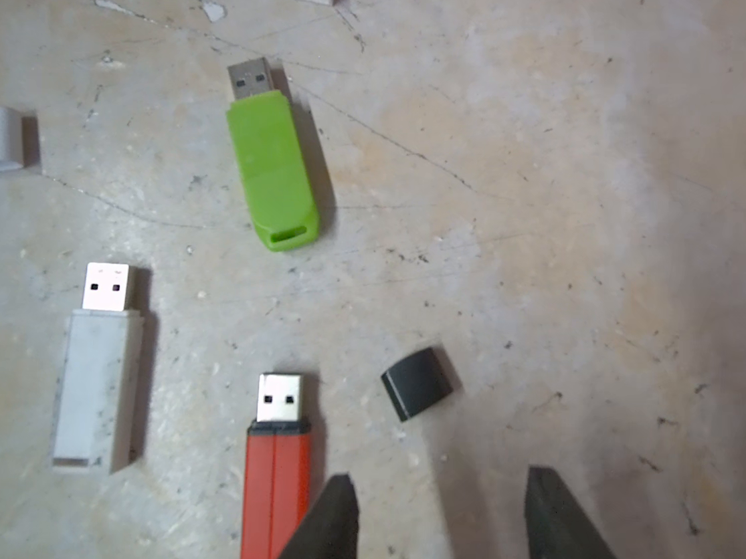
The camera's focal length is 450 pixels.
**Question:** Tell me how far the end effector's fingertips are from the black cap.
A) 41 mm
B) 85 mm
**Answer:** A

